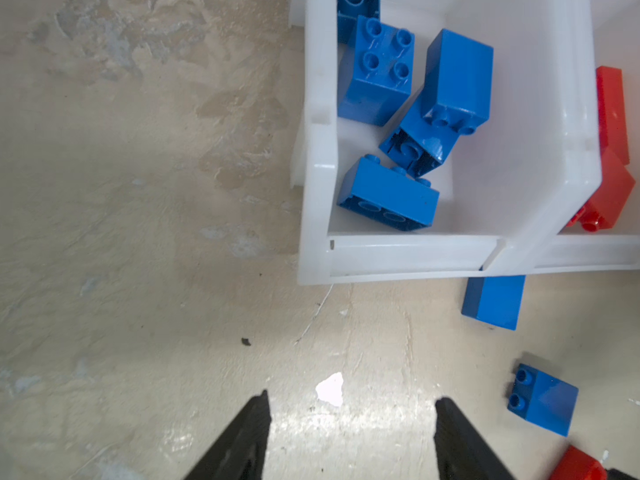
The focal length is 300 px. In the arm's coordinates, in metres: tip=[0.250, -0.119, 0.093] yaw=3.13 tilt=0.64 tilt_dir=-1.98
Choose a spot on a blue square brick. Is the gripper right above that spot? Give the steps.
Blue square brick: at (375, 68)
Where the gripper would land: (312, 358)
Error right in the image ≈ 0.020 m
Error up in the image ≈ 0.137 m
Image right, in the arm's axes = (cos(yaw), sin(yaw)) = (cos(3.13), sin(3.13)) = (-1.000, 0.012)
Image up, in the arm's axes = (-sin(yaw), cos(yaw)) = (-0.012, -1.000)
Move = error right · image right + error up · image up = 0.020 · (-1.000, 0.012) + 0.137 · (-0.012, -1.000) = (-0.022, -0.137) m
Target = tip + move = (0.250, -0.119) + (-0.022, -0.137) = (0.228, -0.256) m
Length of the move = √((-0.022)² + (-0.137)²) = 0.139 m
Lined up (within 0.02 m)? 0.139 ≥ 0.02, so no
